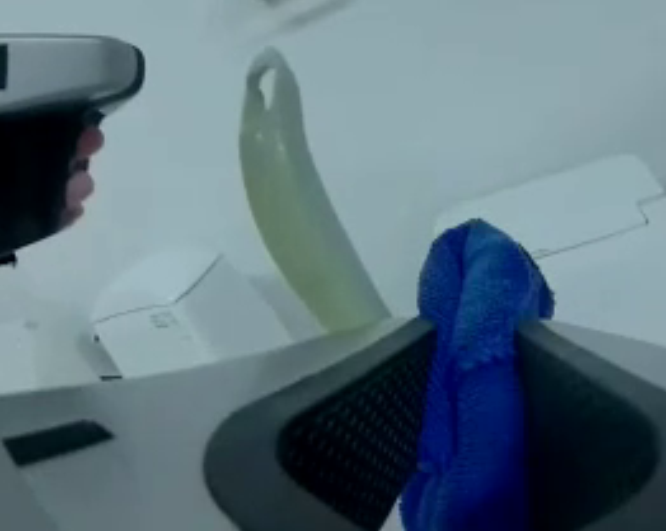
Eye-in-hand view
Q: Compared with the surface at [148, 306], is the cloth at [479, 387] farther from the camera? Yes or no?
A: No.
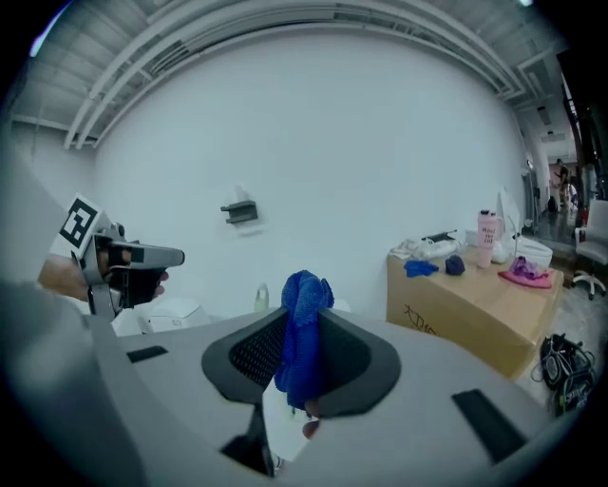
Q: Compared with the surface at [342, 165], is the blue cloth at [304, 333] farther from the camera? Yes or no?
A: No.
